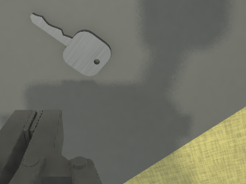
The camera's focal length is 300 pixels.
1. How far from the camera would you say the key seen at x=78, y=47 is?
[A] 19.0 cm
[B] 147.8 cm
[C] 37.7 cm
[D] 74.7 cm
A
2. distance from the key seen at x=78, y=47 to the spot at x=245, y=97?
[A] 19.8 cm
[B] 12.2 cm
[C] 52.1 cm
[D] 32.1 cm
B
3. how far the spot at x=62, y=105 from the spot at x=18, y=88
[A] 3.4 cm
[B] 1.6 cm
A
4. distance camera the spot at x=245, y=97
[A] 21.5 cm
[B] 11.4 cm
[C] 6.1 cm
A
